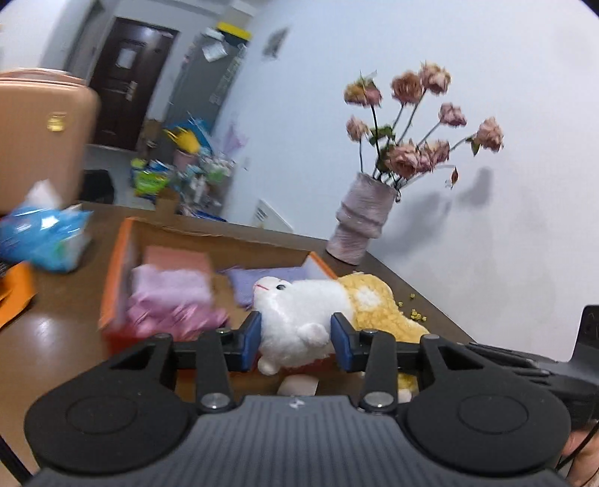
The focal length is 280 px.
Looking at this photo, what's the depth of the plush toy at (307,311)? 15.0 cm
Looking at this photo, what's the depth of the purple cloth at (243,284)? 41.1 cm
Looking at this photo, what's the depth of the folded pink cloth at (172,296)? 29.6 cm
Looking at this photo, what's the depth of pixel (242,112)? 210.8 cm
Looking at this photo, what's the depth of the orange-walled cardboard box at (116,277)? 23.1 cm
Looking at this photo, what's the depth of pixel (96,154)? 296.8 cm
